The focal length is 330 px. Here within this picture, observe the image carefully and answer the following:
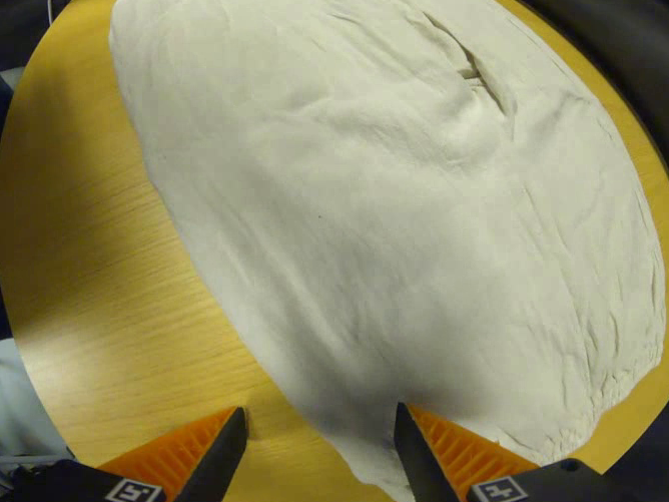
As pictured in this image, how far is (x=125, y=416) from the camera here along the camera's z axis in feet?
0.461

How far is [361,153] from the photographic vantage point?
167mm

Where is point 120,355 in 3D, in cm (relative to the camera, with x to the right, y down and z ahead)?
(-12.2, 6.5, 14.6)

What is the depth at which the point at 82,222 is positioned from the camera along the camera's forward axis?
0.151 m

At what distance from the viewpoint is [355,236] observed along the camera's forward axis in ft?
0.529

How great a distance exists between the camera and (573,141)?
0.660 feet

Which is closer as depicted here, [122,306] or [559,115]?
[122,306]

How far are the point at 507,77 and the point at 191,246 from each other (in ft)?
0.896

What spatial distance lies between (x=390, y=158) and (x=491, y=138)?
78 mm

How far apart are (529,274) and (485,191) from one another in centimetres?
6.2

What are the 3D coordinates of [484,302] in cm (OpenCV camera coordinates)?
(8.5, 3.1, 16.5)

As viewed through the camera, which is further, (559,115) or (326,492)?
(559,115)

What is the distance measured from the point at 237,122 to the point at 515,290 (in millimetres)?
193

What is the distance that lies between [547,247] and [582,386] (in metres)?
0.124

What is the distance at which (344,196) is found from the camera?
0.532 feet

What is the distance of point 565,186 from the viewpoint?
188 millimetres

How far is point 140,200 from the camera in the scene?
0.519 feet

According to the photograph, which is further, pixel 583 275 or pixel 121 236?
pixel 583 275

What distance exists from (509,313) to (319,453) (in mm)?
146

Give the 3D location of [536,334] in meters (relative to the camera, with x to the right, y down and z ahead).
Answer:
(0.127, 0.055, 0.167)

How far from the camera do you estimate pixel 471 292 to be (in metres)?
0.165
